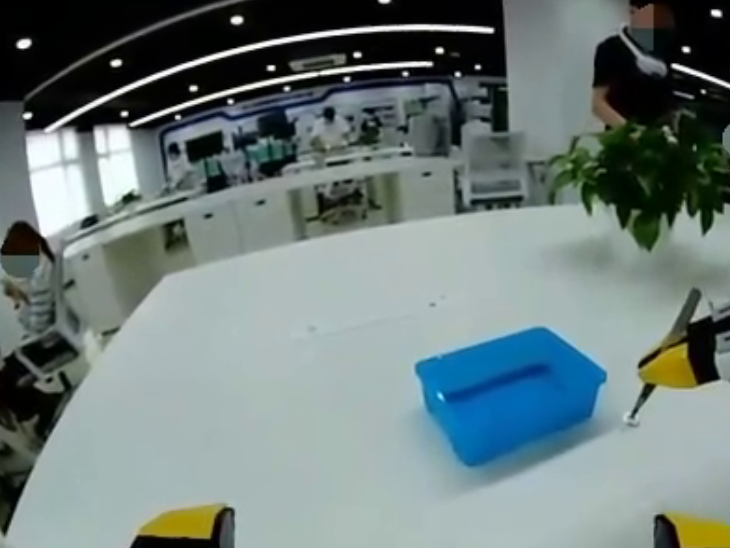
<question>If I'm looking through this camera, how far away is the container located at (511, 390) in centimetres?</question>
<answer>39.2 cm.</answer>
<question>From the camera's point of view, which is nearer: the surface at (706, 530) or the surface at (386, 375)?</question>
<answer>The surface at (706, 530).</answer>
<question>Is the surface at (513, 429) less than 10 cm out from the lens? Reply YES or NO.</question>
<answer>NO.</answer>
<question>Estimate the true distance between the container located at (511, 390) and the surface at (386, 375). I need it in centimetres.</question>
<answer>15.2 cm.</answer>
